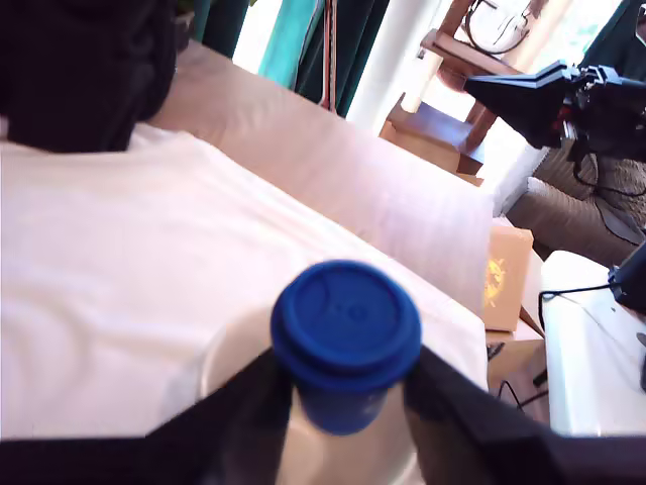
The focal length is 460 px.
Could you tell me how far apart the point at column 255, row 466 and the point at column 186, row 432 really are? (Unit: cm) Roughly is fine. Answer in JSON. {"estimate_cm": 2}
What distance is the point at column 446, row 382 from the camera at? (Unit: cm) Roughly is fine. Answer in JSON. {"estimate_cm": 10}
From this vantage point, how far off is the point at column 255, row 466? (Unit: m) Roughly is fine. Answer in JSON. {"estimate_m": 0.10}
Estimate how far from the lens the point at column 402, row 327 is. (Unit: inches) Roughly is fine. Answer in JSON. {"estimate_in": 4}
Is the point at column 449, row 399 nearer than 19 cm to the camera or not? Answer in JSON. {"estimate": true}
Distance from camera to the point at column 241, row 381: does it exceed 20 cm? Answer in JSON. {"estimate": false}
